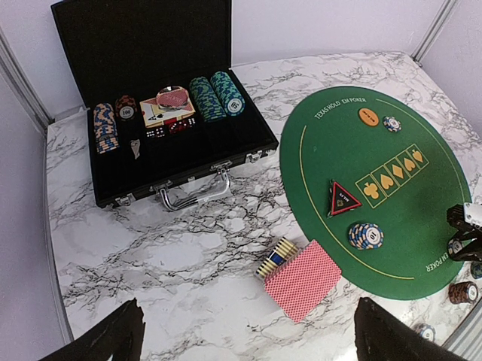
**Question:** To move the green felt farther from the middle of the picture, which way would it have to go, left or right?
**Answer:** right

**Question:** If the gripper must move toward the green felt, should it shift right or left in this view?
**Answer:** right

